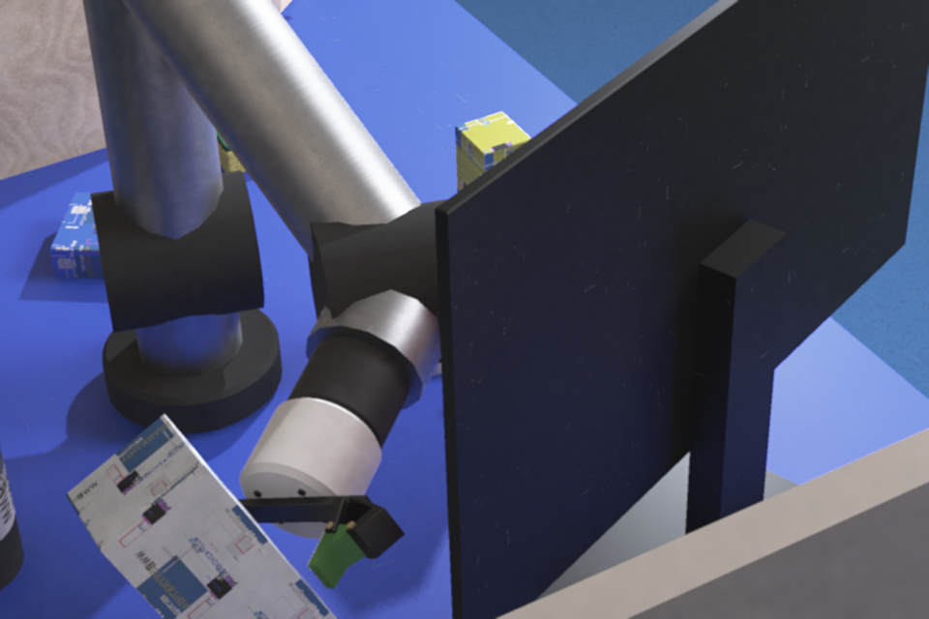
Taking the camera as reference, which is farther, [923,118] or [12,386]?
[923,118]

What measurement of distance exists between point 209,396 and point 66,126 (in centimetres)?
40.6

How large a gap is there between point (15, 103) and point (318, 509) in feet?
2.354

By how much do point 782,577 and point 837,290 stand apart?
0.769 m

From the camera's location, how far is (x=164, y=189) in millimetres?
1407

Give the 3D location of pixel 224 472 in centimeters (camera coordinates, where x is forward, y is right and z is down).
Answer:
(146.7, -17.3, 11.8)

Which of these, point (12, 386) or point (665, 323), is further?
point (12, 386)

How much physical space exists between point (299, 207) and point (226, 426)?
286 mm

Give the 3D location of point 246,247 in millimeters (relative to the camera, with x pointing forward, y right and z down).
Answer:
(1436, -154, -44)

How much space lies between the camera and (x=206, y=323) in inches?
58.12

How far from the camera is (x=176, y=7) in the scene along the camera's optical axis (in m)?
1.289

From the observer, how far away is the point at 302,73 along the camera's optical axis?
1.283m

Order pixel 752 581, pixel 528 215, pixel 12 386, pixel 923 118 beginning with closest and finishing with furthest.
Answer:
pixel 752 581 → pixel 528 215 → pixel 12 386 → pixel 923 118

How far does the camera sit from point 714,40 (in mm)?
1097

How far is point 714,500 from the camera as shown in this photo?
1.281m

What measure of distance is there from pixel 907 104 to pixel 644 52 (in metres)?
1.796

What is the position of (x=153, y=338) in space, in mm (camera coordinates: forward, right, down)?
(1485, -227, 22)

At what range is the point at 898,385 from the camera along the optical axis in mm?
1524

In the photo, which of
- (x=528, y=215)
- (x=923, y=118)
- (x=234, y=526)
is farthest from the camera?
(x=923, y=118)

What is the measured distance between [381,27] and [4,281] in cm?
49.6

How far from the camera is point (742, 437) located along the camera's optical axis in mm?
1267

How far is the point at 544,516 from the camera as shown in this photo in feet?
3.764
